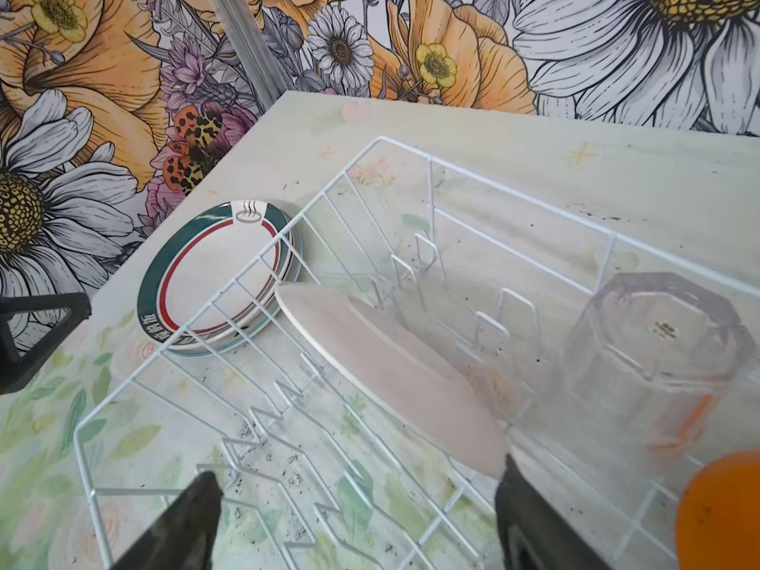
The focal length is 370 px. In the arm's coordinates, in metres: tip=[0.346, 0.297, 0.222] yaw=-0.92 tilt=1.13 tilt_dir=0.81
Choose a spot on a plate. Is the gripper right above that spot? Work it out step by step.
Plate: pixel (376, 353)
Spot straight below the gripper: (453, 543)
Error right in the image ≈ -0.009 m
Error up in the image ≈ 0.066 m
Image right, in the arm's axes = (cos(yaw), sin(yaw)) = (cos(-0.92), sin(-0.92)) = (0.606, -0.796)
Image up, in the arm's axes = (-sin(yaw), cos(yaw)) = (0.796, 0.606)
Move = error right × image right + error up × image up = -0.009 × (0.606, -0.796) + 0.066 × (0.796, 0.606) = (0.047, 0.047) m
New position = tip + move = (0.346, 0.297) + (0.047, 0.047) = (0.393, 0.344) m
Distance to move = √(0.047² + 0.047²) = 0.066 m
Lined up (within 0.02 m)? 0.066 ≥ 0.02, so no
